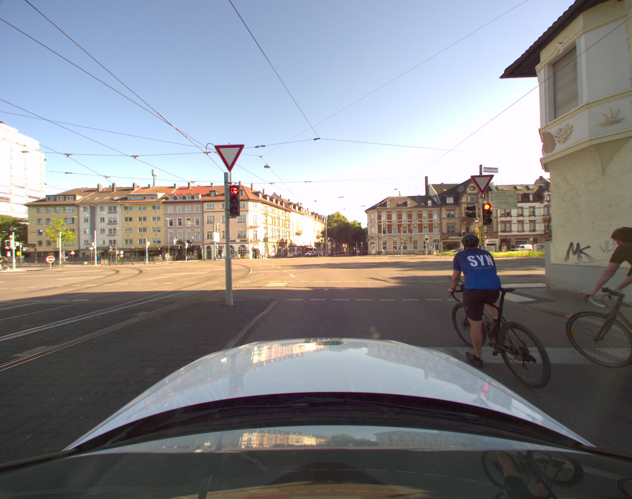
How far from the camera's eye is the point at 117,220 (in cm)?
5853

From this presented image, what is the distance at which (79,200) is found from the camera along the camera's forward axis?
59.6 m

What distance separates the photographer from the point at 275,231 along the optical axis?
222 ft

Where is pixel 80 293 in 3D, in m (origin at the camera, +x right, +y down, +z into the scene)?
(-8.82, 1.65, 8.70)

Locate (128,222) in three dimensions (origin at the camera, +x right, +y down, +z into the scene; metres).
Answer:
(-47.41, -6.31, 58.50)

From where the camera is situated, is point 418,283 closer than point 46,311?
No

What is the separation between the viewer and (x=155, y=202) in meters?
57.6

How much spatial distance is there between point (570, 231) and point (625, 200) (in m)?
1.44

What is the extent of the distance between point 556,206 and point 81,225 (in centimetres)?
8413

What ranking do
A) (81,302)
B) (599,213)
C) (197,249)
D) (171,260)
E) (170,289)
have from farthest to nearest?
(197,249)
(171,260)
(170,289)
(81,302)
(599,213)

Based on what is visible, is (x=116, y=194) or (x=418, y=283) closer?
(x=418, y=283)

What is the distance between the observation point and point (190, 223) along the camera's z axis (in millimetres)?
58293

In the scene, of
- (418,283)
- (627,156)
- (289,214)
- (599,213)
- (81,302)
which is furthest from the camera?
(289,214)

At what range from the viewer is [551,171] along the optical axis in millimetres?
7495

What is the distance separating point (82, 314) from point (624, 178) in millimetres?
13321

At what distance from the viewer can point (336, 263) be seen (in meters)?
23.1

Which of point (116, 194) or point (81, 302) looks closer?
point (81, 302)

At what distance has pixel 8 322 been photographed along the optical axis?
494cm

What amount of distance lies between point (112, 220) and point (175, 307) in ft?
235

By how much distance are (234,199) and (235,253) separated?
54.6 m

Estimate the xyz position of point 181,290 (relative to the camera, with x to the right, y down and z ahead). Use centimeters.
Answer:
(-512, 155, 873)

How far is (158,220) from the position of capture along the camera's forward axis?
193 ft

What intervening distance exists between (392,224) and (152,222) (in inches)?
2328
